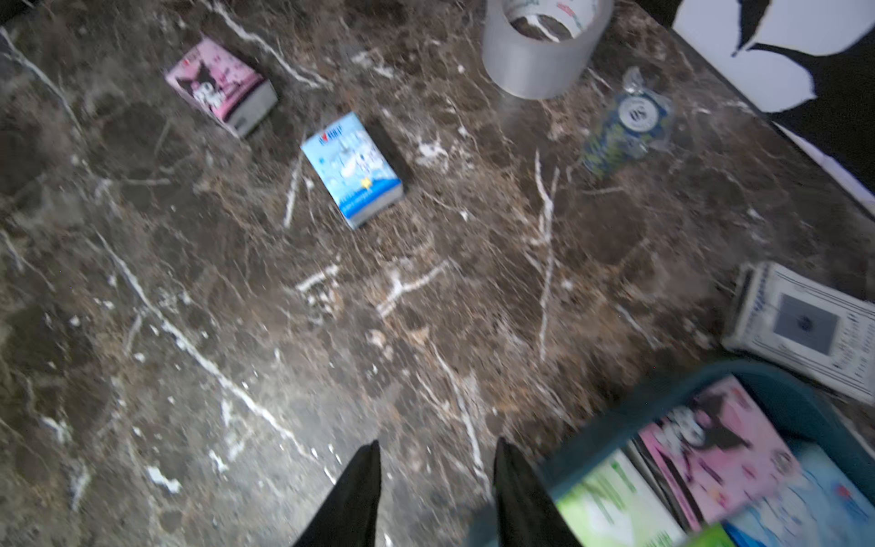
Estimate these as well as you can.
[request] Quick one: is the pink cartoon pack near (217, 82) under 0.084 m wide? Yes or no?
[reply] yes
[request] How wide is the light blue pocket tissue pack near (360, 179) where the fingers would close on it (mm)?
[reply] Roughly 51 mm.
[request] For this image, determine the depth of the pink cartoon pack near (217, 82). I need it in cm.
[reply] Roughly 26.4 cm.
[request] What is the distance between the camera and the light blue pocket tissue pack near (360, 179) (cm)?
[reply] The light blue pocket tissue pack near (360, 179) sits about 24.6 cm away.
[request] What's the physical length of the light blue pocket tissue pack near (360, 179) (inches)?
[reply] 3.0 in, roughly.
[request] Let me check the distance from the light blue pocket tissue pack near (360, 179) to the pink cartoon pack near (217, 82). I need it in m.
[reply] Approximately 0.154 m.
